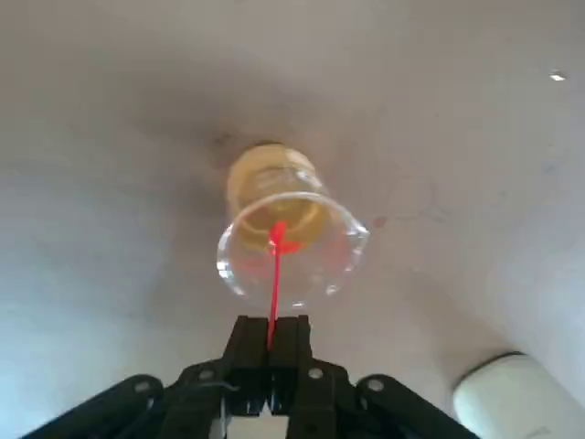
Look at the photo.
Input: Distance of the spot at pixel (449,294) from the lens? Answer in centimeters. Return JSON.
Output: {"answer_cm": 36.4}
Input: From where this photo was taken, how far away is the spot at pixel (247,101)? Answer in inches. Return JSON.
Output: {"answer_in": 9.5}
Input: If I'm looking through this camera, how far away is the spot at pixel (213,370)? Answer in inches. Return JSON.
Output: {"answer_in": 4.0}
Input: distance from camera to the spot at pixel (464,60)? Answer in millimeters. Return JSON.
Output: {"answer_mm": 248}
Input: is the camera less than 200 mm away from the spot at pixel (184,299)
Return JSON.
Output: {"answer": false}
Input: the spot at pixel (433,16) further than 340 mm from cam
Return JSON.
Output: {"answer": false}
